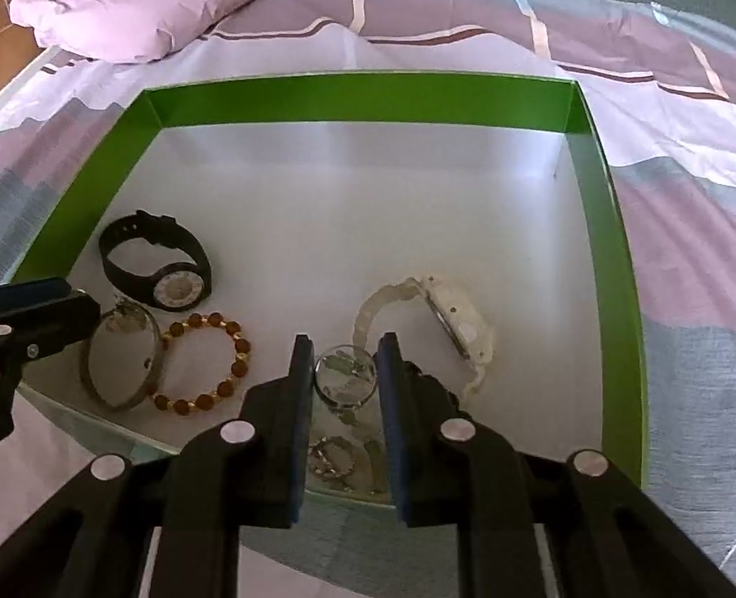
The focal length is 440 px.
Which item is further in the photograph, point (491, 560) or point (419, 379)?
point (419, 379)

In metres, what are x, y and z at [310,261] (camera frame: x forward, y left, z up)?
(0.244, 0.032, 0.021)

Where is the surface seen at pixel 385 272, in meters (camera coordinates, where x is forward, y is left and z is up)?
(0.235, -0.010, 0.014)

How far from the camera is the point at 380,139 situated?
25.4 centimetres

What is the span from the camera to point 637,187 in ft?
0.782

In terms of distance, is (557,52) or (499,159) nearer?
(499,159)

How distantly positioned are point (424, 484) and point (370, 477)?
11.3 centimetres

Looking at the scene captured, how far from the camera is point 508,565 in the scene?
0.169 feet

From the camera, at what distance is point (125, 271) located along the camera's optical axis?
212mm

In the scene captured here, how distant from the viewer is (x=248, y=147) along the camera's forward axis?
276 mm

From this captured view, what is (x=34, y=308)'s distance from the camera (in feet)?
0.402

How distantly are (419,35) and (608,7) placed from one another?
0.256 metres

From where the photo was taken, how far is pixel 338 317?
224 millimetres

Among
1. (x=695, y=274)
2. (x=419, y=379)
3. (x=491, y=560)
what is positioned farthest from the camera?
(x=695, y=274)

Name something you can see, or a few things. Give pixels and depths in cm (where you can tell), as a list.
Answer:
- silver bangle [122,362]
- clear silver ring [345,380]
- white watch [444,319]: 17.6 cm

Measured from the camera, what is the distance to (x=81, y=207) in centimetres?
21.4

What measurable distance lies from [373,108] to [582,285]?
15.0 centimetres

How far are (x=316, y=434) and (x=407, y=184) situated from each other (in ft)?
0.523
